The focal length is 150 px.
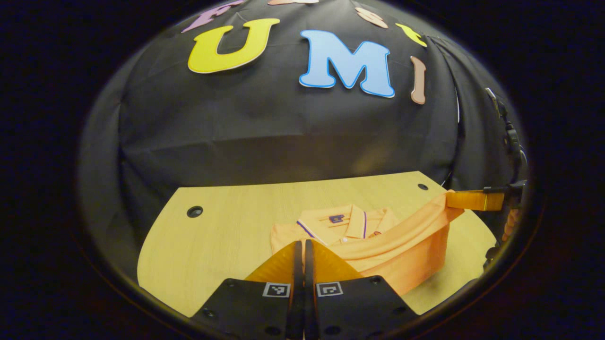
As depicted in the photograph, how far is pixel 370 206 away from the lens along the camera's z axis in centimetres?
42.5

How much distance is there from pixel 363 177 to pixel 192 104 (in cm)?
74.0

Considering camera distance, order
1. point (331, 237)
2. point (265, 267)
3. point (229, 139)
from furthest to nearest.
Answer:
1. point (229, 139)
2. point (331, 237)
3. point (265, 267)

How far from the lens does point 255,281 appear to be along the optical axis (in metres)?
0.065

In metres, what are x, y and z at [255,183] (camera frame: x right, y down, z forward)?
(-0.171, 0.045, 0.533)

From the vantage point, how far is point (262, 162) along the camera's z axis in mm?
503

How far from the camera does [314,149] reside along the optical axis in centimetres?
51.6

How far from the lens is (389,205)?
42.4 cm

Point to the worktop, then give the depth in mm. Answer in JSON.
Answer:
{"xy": [227, 222], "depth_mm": 347}

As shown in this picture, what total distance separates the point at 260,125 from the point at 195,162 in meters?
0.290

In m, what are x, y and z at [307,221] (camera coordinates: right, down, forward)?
(0.013, 0.135, 0.353)

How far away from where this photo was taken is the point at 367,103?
473 mm

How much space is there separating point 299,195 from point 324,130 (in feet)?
0.862

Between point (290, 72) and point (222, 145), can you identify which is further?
point (222, 145)

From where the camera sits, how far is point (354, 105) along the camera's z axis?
469mm

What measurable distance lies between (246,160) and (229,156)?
6.4 centimetres

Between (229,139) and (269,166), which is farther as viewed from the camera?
(269,166)

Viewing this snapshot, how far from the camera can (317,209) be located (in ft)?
1.306

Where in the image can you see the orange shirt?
(378,245)
